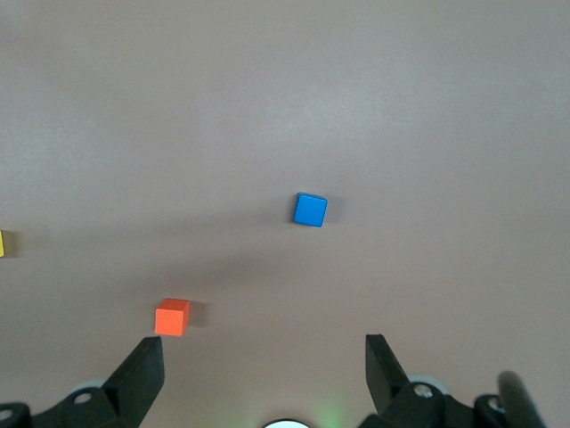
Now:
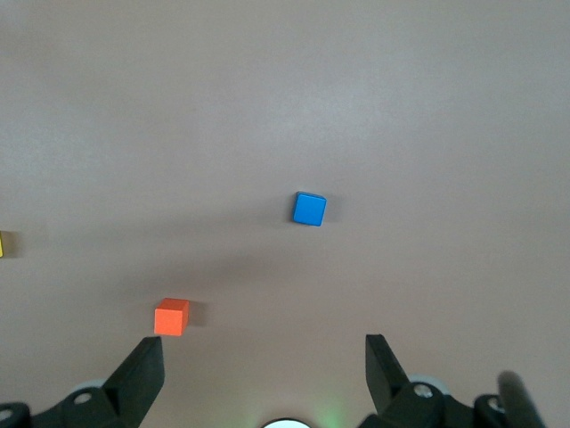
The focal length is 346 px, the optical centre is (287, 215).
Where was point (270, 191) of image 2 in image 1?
[271, 192]
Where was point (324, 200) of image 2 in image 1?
[325, 201]
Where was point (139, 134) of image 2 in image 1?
[141, 134]
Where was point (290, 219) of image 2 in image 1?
[291, 220]
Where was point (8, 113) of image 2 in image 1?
[10, 113]
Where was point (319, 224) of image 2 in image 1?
[320, 225]
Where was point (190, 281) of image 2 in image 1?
[191, 281]
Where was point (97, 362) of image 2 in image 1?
[98, 362]
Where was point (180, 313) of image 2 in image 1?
[181, 313]
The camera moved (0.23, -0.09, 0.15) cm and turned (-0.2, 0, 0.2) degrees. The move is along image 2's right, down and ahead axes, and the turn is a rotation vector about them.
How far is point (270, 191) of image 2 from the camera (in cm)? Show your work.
Match in image 1: (271, 192)
Lens distortion: small
Corrected for the turn = (271, 192) rotated by (0.2, 0, -0.2) degrees = (271, 191)
Shift in x = 271 - 270 = 1 px, too small to triangulate
Depth ≈ 63.9 cm
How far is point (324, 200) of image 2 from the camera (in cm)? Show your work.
Match in image 1: (325, 201)
Lens distortion: small
Corrected for the turn = (325, 201) rotated by (0.2, 0, -0.2) degrees = (325, 200)
Shift in x = 325 - 324 = 1 px, too small to triangulate
Depth ≈ 59.7 cm
